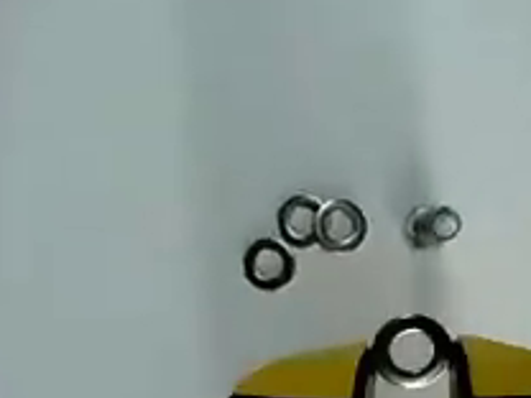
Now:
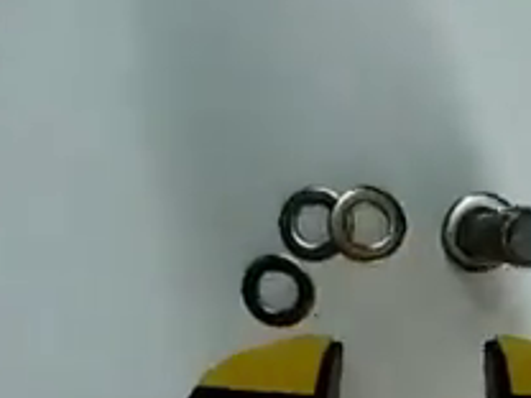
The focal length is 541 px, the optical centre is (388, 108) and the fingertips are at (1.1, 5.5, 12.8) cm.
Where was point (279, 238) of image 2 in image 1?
[276, 227]
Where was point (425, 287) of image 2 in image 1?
[377, 273]
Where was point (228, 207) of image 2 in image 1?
[239, 200]
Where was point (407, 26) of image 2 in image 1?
[390, 85]
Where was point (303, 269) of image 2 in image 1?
[289, 251]
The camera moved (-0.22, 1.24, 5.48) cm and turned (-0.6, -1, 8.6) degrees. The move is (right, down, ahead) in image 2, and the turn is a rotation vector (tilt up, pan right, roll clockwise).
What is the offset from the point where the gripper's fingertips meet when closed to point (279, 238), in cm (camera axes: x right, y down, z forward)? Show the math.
Match in image 1: (276, 227)
Lens distortion: small
Without the rotation = (276, 227) rotated by (0.6, 1, -8.6) degrees = (305, 235)
Disparity in x = 305 - 279 = 26 px
Pixels from centre = 305 - 388 = -83 px
Depth = (focal length · move right - pixels from centre · move ahead) / disparity = (541 · (-0.22) - (-83) · 5.48) / 26 = (-119.02 - (-454.84)) / 26 = 335.82 / 26 = 12.9 cm
Right of the camera = (x - centre x) · depth / focal length = (279 - 388) · 12.9 / 541 = -2.6 cm
Down from the camera = (y - centre y) · depth / focal length = (238 - 108) · 12.9 / 541 = 3.1 cm
From the fingertips = (right, down, depth) - fingertips = (-2.6, 3.1, 12.9) - (1.1, 5.5, 12.8) = (-3.7, -2.4, 0.1) cm
Would the fingertips close on that exact spot? no
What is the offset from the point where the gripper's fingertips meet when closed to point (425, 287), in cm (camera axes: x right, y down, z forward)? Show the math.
Match in image 1: (377, 273)
Lens distortion: too large to triangulate
Estimated depth ≈ 13.4 cm
Right of the camera ≈ 0.9 cm
Down from the camera ≈ 4.6 cm
From the fingertips = (right, down, depth) - fingertips = (0.9, 4.6, 13.4) - (1.1, 5.5, 12.8) = (-0.2, -0.9, 0.6) cm
Would the fingertips close on that exact spot? maybe
